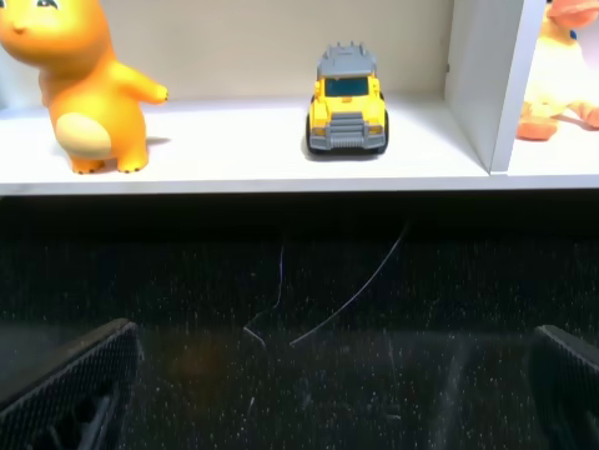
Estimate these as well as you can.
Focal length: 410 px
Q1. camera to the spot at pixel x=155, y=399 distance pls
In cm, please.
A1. 25.9 centimeters

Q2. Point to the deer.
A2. Deer not visible

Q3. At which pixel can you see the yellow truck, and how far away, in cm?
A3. x=347, y=103, 31.0 centimeters

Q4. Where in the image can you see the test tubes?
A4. Can't see any test tubes

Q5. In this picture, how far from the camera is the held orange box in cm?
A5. Not visible

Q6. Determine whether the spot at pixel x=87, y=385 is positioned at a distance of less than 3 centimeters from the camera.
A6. No

